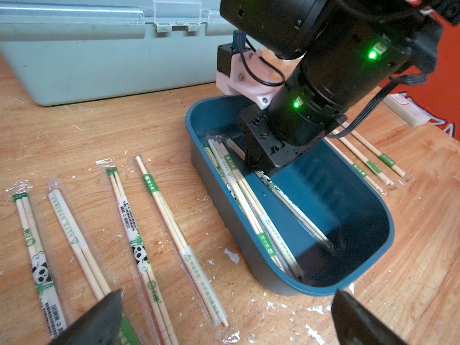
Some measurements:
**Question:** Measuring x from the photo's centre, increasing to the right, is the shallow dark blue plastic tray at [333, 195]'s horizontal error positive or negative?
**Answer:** positive

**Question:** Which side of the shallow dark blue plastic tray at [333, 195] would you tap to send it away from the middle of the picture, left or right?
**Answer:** left

